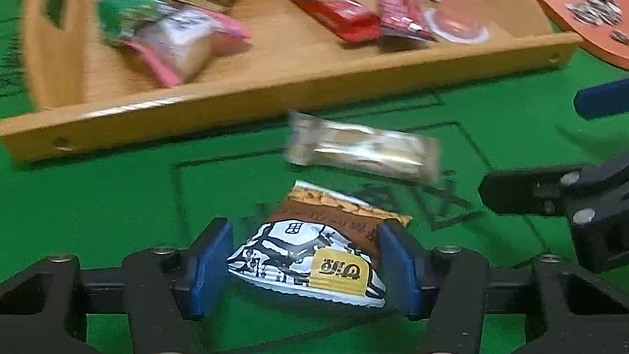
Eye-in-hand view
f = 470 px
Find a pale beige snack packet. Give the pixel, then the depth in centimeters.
[362, 151], 21 cm
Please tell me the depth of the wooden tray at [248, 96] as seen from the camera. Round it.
22 cm
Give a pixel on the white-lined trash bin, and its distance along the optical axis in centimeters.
This photo doesn't show any white-lined trash bin.
